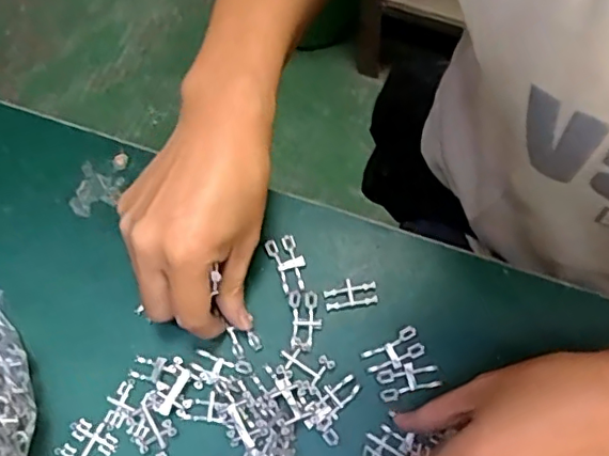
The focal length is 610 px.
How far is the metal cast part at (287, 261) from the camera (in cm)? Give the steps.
Endpoints: (277, 239), (302, 292)
Actual span ~ 3.4 cm
Apparent span = sqrt((302 - 277)**2 + (292 - 239)**2) = 59 px
Distance from the camera = focal length * actual span / apparent span = 610 * 3.4 / 59 = 35.2 cm
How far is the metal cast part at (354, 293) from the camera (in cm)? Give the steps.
Endpoints: (322, 298), (376, 289)
Actual span ~ 3.1 cm
Apparent span = sqrt((376 - 322)**2 + (298 - 289)**2) = 55 px
Distance from the camera = focal length * actual span / apparent span = 610 * 3.1 / 55 = 34.4 cm
